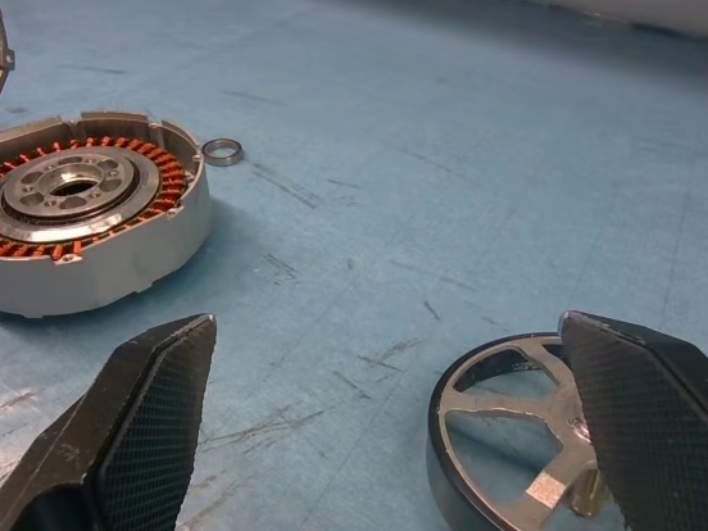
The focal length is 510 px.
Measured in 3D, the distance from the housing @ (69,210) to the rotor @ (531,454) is 16.8 cm.
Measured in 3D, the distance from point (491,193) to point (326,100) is 12.2 cm.
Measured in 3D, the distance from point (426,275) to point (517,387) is 5.7 cm.
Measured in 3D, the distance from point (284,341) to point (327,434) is 3.9 cm.
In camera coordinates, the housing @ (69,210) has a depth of 17.2 cm.
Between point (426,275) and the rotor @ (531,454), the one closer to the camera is the rotor @ (531,454).
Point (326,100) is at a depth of 30.8 cm.
